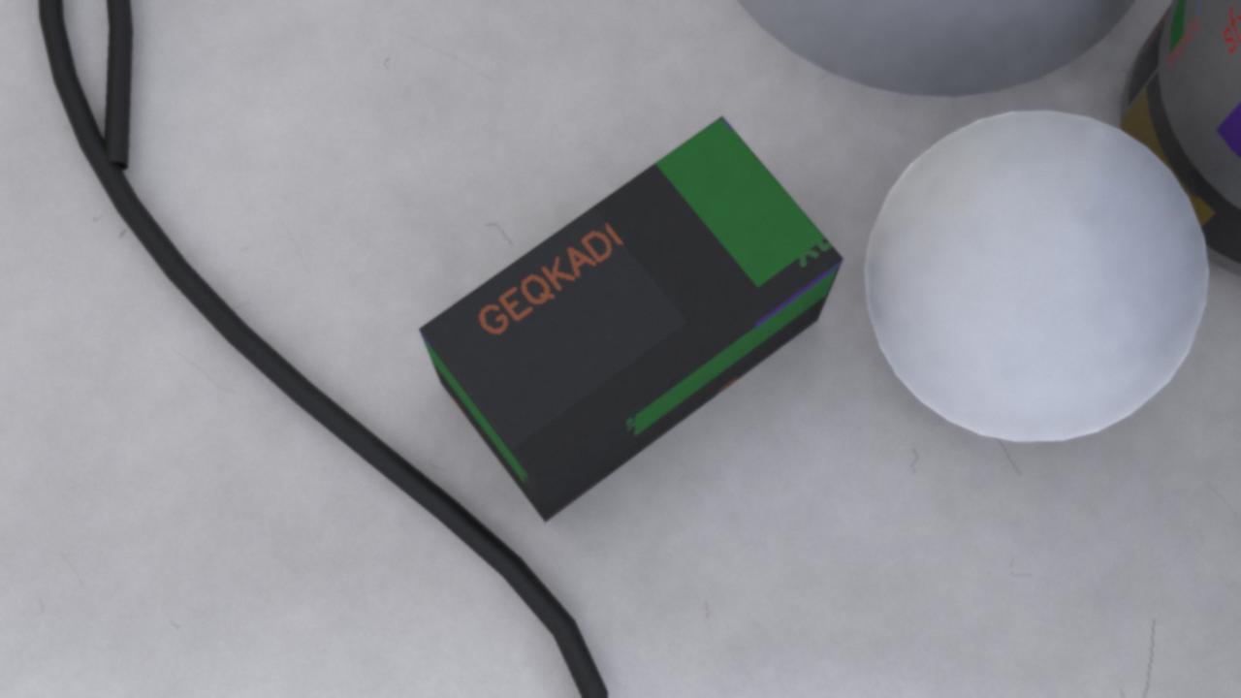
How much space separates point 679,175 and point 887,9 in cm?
6.1

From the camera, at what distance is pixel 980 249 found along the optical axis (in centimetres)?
28.4

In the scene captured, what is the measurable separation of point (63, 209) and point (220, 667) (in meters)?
0.111

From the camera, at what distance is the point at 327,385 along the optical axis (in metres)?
0.340

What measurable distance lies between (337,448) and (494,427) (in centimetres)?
5.6

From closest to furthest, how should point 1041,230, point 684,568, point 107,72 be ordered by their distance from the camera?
point 1041,230 < point 684,568 < point 107,72

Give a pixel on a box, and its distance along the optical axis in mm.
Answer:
[632, 316], 301 mm

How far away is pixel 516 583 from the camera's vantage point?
1.057 ft

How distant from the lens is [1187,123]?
0.317 meters

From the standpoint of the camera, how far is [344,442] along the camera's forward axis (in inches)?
13.09

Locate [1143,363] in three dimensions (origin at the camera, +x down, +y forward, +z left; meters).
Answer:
(0.003, 0.287, -0.097)

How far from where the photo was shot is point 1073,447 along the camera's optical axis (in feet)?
1.103

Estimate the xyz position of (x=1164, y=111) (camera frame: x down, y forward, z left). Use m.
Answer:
(-0.050, 0.325, -0.115)

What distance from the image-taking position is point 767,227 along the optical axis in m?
0.306

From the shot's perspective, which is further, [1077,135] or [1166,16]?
[1166,16]

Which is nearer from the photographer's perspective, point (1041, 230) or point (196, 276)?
point (1041, 230)

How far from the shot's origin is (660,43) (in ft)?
1.194

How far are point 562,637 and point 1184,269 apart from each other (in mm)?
142
